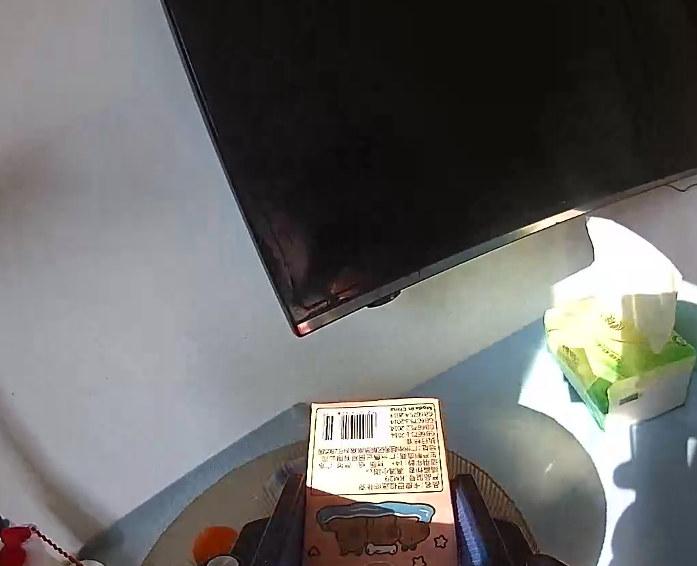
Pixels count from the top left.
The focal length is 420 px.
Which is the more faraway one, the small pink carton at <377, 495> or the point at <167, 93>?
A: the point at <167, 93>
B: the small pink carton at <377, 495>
A: the point at <167, 93>

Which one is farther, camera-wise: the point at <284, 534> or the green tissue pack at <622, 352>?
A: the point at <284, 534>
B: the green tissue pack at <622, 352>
B: the green tissue pack at <622, 352>

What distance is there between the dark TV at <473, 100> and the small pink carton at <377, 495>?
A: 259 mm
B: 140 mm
A: 259 mm

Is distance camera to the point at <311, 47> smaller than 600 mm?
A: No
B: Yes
B: Yes

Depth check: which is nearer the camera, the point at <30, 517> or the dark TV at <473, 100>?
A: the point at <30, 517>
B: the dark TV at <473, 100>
B: the dark TV at <473, 100>

